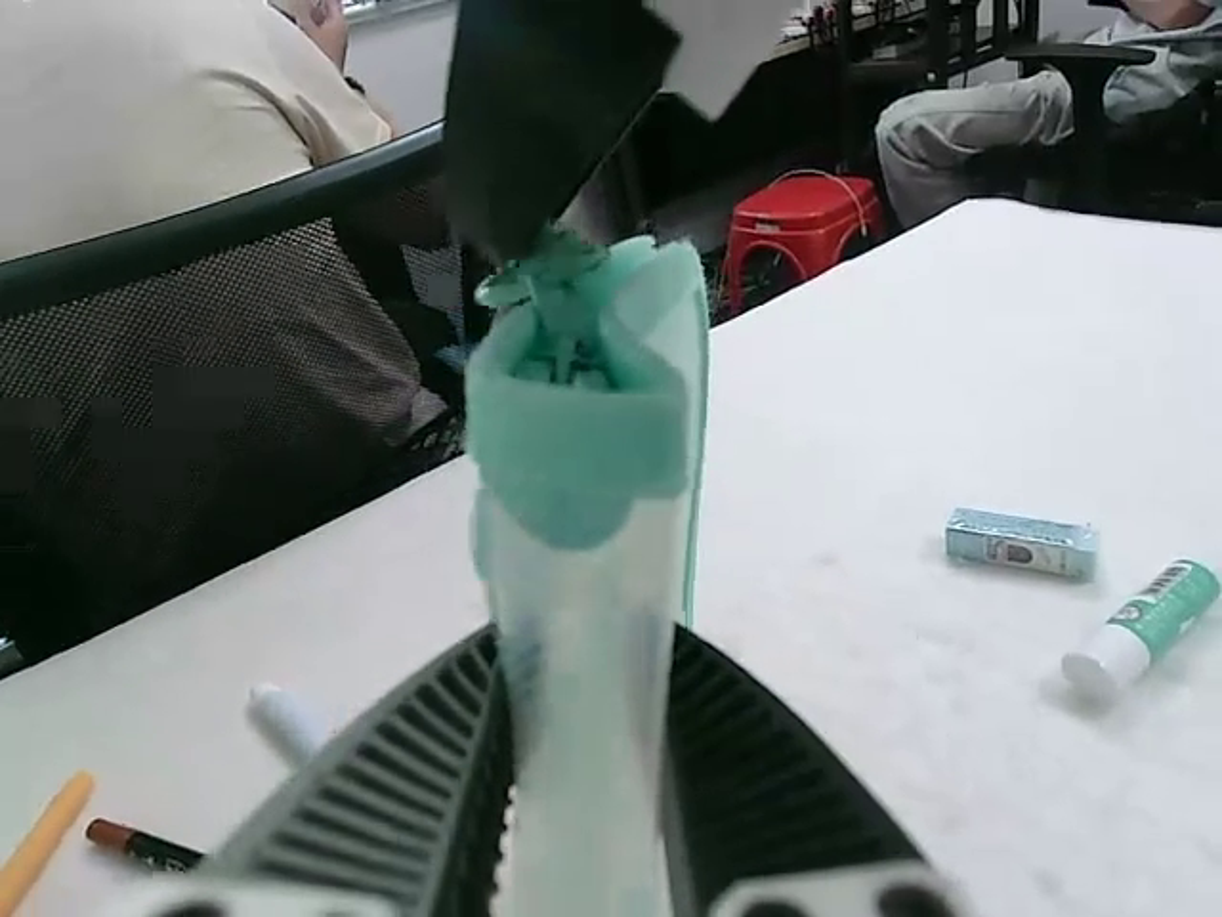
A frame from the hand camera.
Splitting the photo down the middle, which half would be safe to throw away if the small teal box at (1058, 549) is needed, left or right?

left

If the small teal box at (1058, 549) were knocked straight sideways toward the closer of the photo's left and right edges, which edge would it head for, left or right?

right

